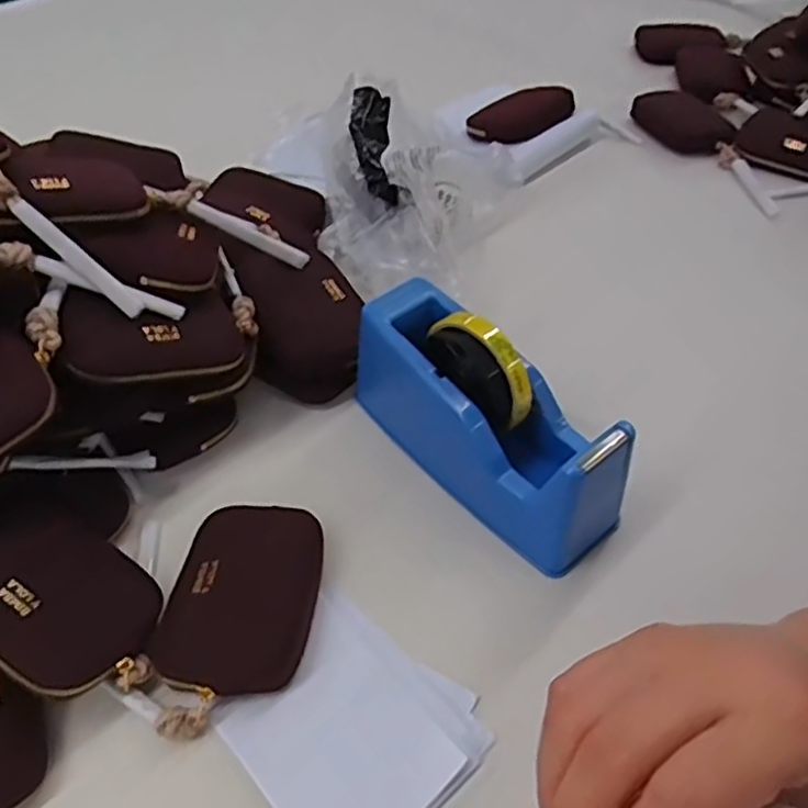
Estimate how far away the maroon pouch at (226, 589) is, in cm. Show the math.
Edge pixels: (232, 505), (232, 697)
True size ≈ 11.3 cm
Size in the image = 697 - 505 = 192 px
Focal length ≈ 710 px
Depth = focal length * true size / size in the image = 710 * 11.3 / 192 = 41.8 cm
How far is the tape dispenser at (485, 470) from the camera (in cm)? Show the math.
Edge pixels: (360, 338), (619, 521)
True size ≈ 20.9 cm
Size in the image = sqrt((619 - 360)^2 + (521 - 338)^2) = 317 px
Depth = focal length * true size / size in the image = 710 * 20.9 / 317 = 46.8 cm
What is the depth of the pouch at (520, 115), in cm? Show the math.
Edge pixels: (469, 136), (573, 92)
True size ≈ 12.2 cm
Size in the image = sqrt((573 - 469)^2 + (136 - 92)^2) = 113 px
Depth = focal length * true size / size in the image = 710 * 12.2 / 113 = 76.7 cm
